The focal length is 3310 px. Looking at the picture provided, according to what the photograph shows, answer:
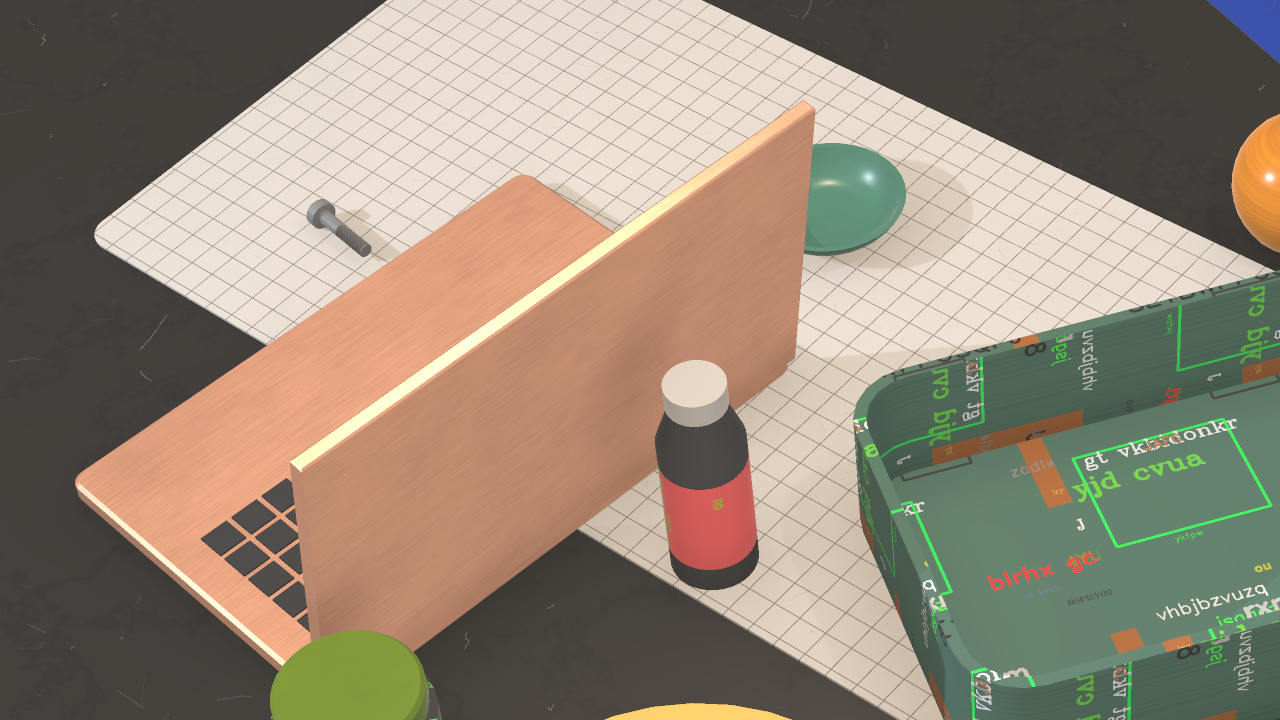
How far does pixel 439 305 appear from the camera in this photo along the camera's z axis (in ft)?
5.627

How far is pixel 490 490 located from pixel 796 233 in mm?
198

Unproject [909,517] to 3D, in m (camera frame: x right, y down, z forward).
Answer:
(0.130, 0.076, 1.595)

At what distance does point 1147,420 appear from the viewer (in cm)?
162.5

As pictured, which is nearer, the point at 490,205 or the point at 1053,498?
the point at 1053,498

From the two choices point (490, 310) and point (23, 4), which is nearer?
point (490, 310)

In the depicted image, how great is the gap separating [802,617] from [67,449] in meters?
0.397

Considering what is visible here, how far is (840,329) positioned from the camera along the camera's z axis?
5.553 ft

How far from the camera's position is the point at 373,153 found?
5.975 ft

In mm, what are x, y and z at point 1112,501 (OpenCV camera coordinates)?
(227, 68, 1590)

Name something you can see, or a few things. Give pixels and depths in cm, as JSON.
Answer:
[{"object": "laptop", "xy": [470, 417], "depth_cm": 146.7}, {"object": "bowl", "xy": [850, 199], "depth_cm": 175.4}]

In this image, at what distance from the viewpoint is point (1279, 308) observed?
1605 millimetres

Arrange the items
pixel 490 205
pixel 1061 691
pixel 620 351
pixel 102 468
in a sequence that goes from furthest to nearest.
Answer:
pixel 490 205
pixel 102 468
pixel 620 351
pixel 1061 691

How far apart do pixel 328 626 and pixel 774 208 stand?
28.6 centimetres

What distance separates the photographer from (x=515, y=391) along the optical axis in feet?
4.861

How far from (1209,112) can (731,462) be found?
414 millimetres

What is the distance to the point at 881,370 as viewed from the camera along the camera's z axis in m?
1.670

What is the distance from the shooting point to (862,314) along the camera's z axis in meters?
1.699
